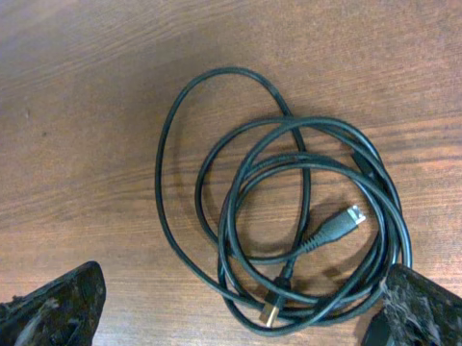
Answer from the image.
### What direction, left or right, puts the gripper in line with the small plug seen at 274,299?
right

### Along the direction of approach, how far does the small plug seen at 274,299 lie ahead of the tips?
approximately 82 millimeters

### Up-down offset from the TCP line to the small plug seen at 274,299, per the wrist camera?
down by 93 millimeters

